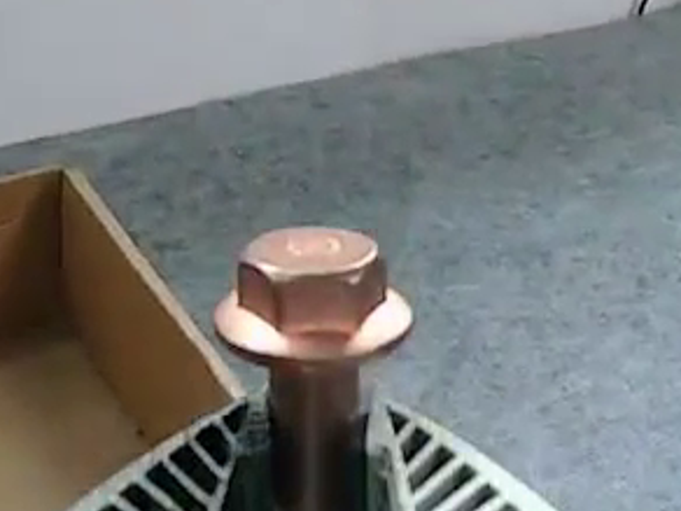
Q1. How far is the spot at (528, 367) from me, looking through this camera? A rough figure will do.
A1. 401 mm.

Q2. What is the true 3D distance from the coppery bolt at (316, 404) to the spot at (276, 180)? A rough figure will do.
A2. 377 mm.

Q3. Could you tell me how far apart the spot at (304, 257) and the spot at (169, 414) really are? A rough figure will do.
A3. 231 mm.

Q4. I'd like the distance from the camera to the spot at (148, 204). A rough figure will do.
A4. 459 mm.

